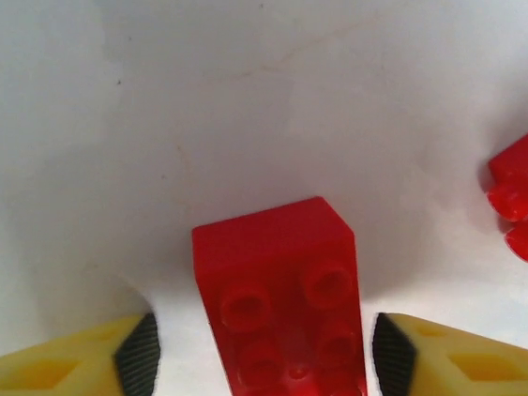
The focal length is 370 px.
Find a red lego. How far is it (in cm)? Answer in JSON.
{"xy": [276, 269], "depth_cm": 6.9}
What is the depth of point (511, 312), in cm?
11.5
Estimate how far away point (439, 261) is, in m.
0.101
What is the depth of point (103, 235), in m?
0.080
